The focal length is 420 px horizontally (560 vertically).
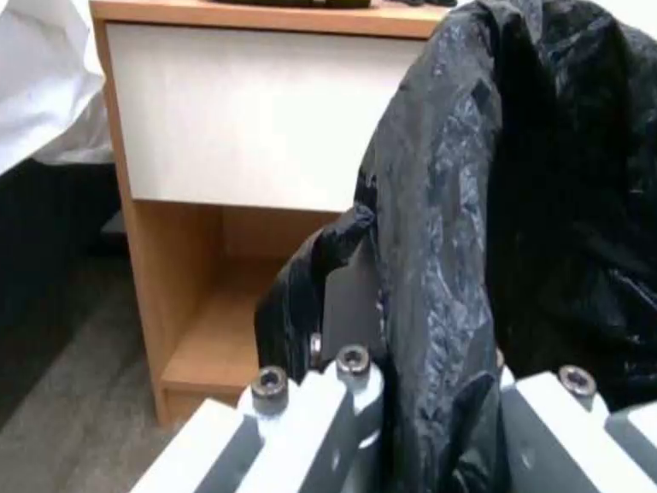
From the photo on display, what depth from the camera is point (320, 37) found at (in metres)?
0.422

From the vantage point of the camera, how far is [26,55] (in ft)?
1.157

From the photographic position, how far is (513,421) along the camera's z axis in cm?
8.4

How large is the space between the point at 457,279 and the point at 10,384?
821 millimetres

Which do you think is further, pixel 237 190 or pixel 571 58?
pixel 237 190

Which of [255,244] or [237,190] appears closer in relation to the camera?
[237,190]

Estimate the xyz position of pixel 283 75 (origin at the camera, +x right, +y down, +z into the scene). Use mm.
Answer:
(-46, -133, 439)

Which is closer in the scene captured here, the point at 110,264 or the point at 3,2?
the point at 3,2

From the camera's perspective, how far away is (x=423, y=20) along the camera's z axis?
0.399 meters

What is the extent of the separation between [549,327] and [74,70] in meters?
0.408

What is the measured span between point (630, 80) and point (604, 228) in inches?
1.92

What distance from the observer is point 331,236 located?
0.472 ft

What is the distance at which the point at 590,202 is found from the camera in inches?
7.02

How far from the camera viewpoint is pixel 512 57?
0.145 m

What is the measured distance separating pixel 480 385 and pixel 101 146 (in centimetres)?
56.4

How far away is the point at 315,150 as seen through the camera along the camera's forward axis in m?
0.463

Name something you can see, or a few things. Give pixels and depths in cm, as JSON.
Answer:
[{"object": "black bag", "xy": [457, 297], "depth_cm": 9.1}]

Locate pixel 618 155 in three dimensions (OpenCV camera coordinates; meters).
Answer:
(0.124, -0.029, 0.170)
